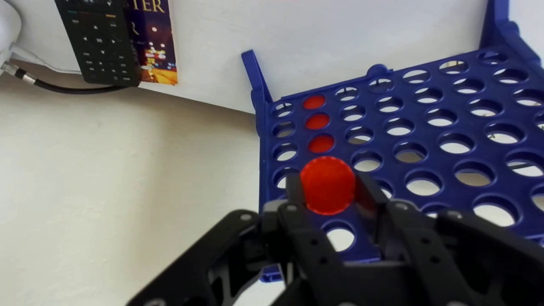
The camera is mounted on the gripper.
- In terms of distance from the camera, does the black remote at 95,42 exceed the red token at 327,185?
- Yes.
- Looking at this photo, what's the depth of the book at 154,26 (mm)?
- Close to 298 mm.
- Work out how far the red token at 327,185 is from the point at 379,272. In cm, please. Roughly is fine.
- Just about 7 cm.
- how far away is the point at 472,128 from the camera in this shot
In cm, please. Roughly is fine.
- Roughly 24 cm.
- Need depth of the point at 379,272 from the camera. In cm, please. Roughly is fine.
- Roughly 9 cm from the viewpoint.
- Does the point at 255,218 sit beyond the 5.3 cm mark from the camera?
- Yes.
